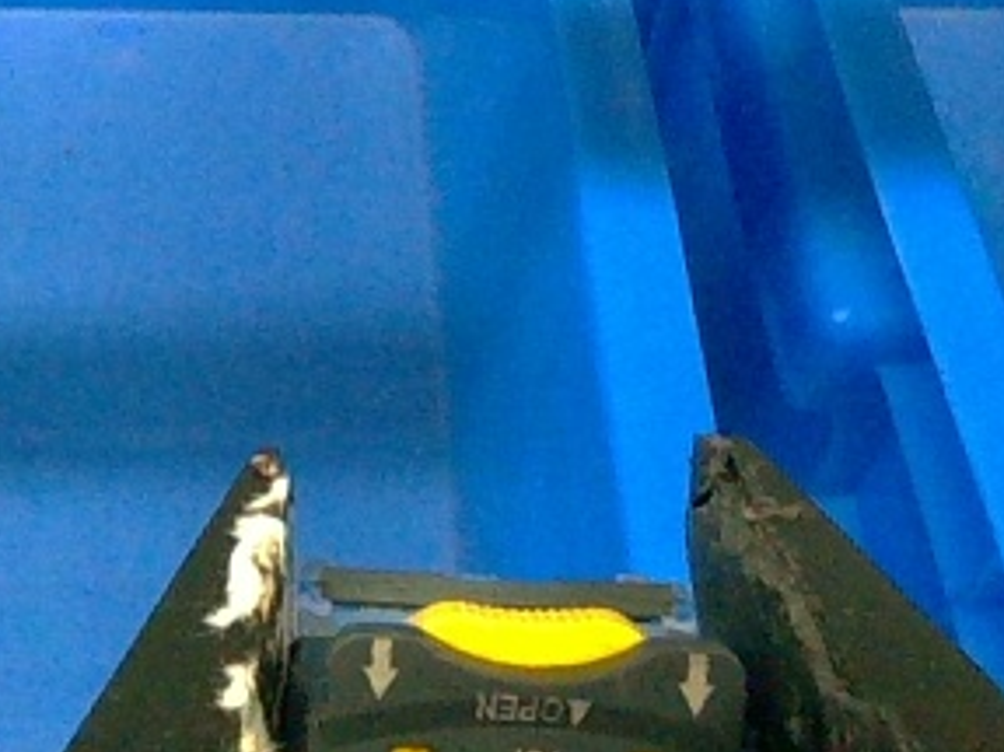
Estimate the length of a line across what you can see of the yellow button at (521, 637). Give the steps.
Real span ≈ 1.3 cm
Edges: (420, 632), (637, 644)
Span in the image = √((637 - 420)² + (644 - 632)²) = 217 px
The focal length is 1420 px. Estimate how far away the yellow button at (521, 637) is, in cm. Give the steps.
Depth = focal length · real span / span in the image = 1420 · 1.3 / 217 = 8.5 cm
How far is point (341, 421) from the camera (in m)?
0.38
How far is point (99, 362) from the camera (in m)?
0.39
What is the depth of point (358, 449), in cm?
37.8
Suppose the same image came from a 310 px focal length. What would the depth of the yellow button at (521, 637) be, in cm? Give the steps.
Depth = focal length · real span / span in the image = 310 · 1.3 / 217 = 1.9 cm
